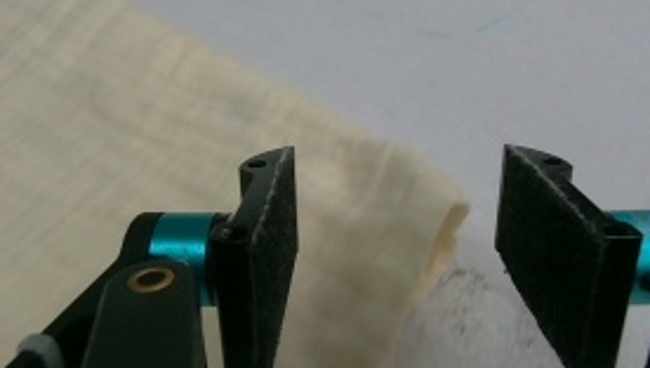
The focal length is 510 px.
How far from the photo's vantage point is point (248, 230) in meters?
0.074

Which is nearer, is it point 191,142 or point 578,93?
point 191,142

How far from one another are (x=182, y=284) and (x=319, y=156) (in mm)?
95

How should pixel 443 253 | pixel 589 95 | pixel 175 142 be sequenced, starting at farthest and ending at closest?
pixel 589 95 > pixel 175 142 > pixel 443 253

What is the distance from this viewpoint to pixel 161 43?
189mm

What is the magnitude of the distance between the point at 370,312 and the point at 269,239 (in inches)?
2.20

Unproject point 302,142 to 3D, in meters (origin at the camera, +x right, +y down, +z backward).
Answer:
(-0.007, -0.013, -0.162)

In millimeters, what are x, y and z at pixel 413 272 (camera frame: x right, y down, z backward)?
(22, 22, -126)

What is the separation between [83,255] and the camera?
0.139 m

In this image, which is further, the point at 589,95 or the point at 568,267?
the point at 589,95

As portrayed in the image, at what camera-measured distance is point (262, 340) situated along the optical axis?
0.250ft

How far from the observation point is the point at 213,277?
7.3 cm

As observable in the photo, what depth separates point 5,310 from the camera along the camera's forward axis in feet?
0.425

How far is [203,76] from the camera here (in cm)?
18.0

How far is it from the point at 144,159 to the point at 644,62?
18.8 centimetres

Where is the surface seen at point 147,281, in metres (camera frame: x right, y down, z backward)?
(-0.023, 0.013, -0.068)

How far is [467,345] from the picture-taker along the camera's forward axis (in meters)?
0.128

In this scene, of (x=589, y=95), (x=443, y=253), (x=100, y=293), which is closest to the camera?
(x=100, y=293)

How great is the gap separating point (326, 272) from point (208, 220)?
0.058 meters

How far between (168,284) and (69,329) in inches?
0.52

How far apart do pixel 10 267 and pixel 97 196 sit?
0.091 ft

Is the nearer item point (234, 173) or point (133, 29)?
point (234, 173)

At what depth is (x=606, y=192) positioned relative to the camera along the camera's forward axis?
157mm
